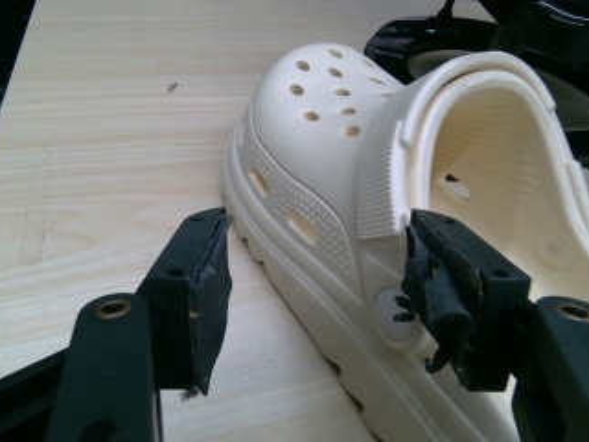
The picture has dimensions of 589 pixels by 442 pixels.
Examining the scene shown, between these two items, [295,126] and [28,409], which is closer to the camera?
[28,409]

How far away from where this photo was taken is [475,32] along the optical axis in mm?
383

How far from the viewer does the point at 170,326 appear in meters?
0.073

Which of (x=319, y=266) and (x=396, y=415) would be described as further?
(x=319, y=266)

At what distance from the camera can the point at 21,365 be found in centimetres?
14.9

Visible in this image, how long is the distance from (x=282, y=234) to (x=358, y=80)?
90 millimetres

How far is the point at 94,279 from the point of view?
0.179 m

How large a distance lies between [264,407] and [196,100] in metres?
0.221

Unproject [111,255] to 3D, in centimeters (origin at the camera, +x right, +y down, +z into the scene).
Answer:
(-8.8, 1.6, 18.9)

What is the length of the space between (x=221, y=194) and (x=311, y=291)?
0.095m

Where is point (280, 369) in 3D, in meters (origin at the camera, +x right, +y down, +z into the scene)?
(-0.006, 0.060, 0.162)

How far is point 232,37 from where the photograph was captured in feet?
1.227

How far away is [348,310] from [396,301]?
0.037m

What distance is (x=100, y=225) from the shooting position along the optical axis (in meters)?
0.200

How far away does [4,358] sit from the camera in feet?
0.492

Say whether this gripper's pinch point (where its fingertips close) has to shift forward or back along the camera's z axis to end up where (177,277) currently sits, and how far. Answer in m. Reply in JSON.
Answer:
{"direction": "back", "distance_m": 0.040}

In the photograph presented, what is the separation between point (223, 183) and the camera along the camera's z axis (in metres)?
0.234

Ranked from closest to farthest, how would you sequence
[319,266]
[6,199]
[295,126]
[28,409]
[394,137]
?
[28,409] < [394,137] < [319,266] < [295,126] < [6,199]

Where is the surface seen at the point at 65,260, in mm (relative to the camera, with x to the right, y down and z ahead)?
(-107, 18, 183)

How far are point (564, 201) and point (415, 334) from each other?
9.3 centimetres

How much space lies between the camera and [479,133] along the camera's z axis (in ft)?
0.557

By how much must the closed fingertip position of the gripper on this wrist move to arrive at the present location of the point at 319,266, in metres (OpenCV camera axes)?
(0.003, 0.010, 0.043)

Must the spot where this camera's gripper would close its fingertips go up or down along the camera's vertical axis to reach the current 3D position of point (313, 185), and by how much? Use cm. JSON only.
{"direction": "up", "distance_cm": 2.2}

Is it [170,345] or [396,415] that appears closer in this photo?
[170,345]

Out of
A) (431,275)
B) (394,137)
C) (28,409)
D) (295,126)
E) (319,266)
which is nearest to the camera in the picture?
(28,409)

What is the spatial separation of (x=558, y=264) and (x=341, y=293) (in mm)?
88

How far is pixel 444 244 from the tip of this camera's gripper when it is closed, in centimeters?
3.7
